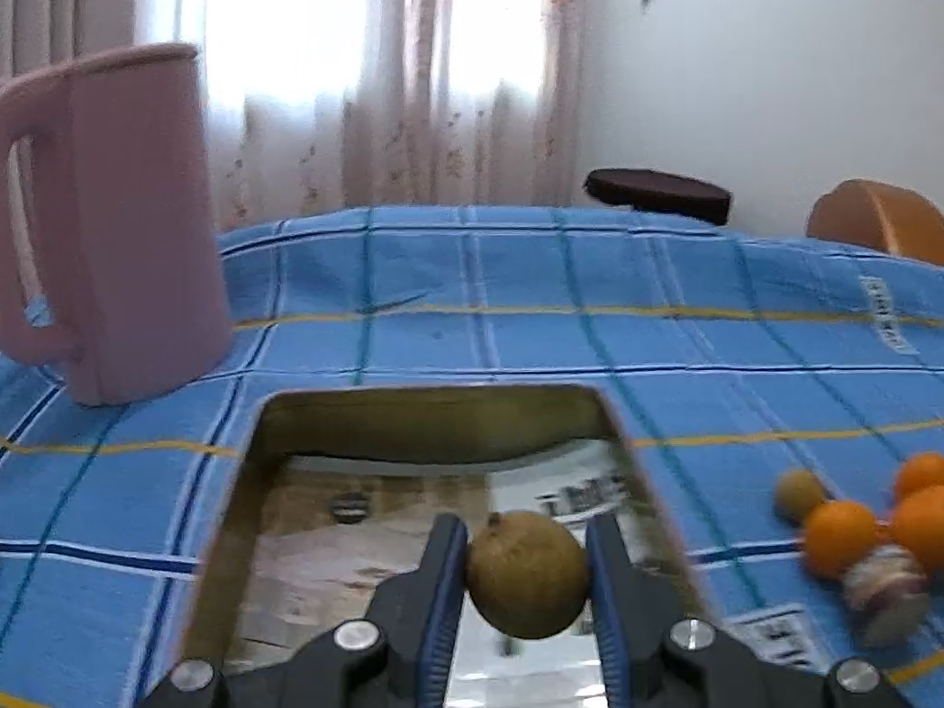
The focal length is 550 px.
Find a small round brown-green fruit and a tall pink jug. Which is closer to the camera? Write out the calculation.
Small round brown-green fruit: at (529, 575), depth ~ 10.3 cm
Tall pink jug: at (118, 197), depth ~ 23.2 cm
Compare the depths: 10.3 < 23.2
Answer: small round brown-green fruit
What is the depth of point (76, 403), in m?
0.268
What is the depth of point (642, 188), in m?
1.957
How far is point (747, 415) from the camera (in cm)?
30.8
